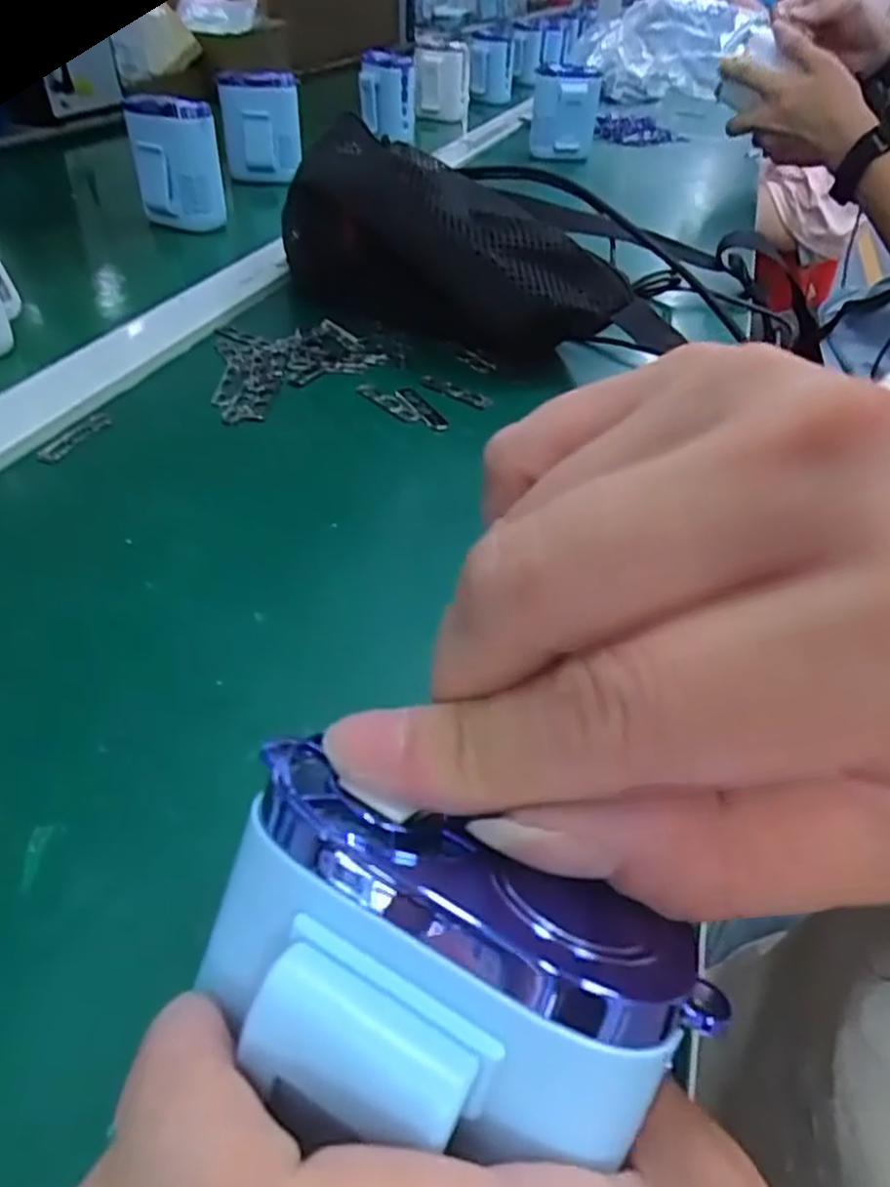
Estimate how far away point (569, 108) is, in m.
0.769
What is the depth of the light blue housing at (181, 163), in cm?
55.2
